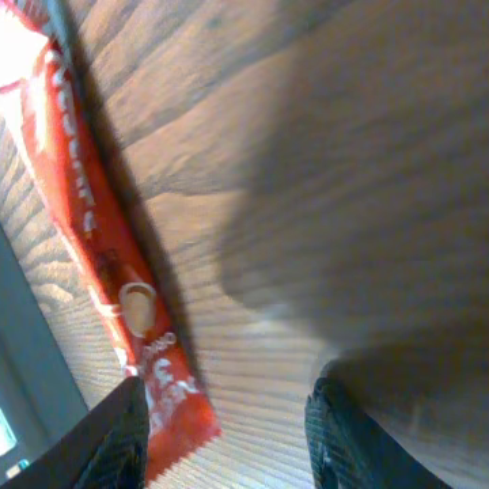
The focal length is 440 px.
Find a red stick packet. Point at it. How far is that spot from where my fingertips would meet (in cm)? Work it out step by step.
Where the fingertips would meet: pixel (220, 401), depth ~ 9.5 cm
Red stick packet: pixel (48, 124), depth ~ 12.0 cm
Ahead = object depth - fingertip depth = 12.0 - 9.5 = 2.5 cm
Right of the fingertips ~ -4.7 cm
Down from the fingertips ~ -6.7 cm
Total distance = sqrt(ahead**2 + right**2 + down**2) = sqrt(2.5**2 + (-4.7)**2 + (-6.7)**2) = 8.6 cm
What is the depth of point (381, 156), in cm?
6.2
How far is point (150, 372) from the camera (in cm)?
12.9
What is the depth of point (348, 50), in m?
0.060
